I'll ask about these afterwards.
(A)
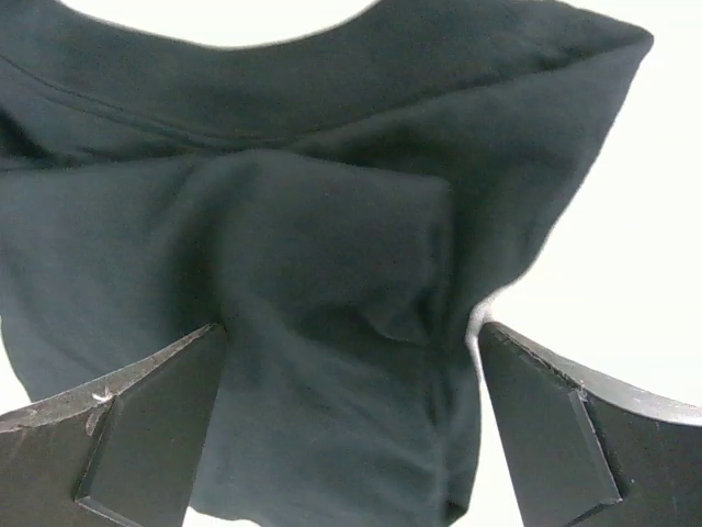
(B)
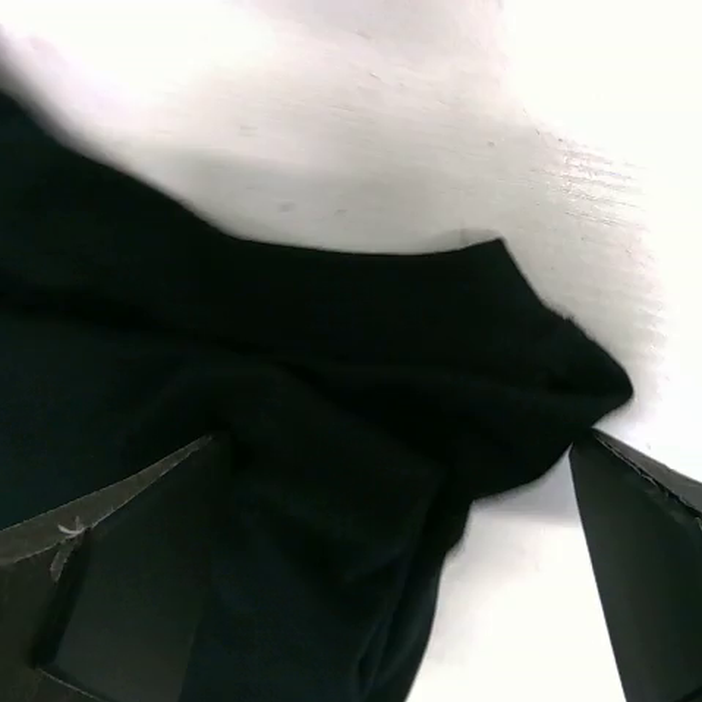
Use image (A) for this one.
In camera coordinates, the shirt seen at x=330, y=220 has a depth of 5 inches.
